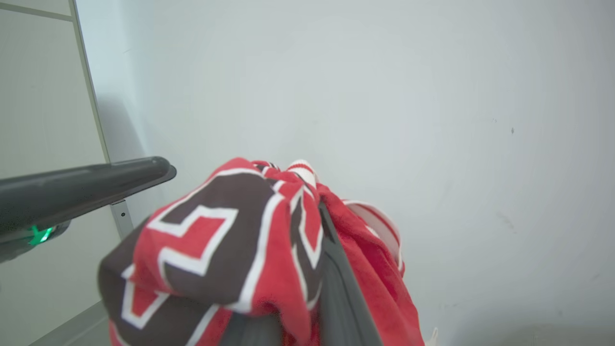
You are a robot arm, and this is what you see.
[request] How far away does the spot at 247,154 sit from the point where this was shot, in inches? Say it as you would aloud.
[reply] twenty-three inches
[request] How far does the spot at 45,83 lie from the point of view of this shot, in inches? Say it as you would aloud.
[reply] nineteen inches
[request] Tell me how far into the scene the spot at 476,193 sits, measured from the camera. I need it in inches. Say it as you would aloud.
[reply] sixteen inches
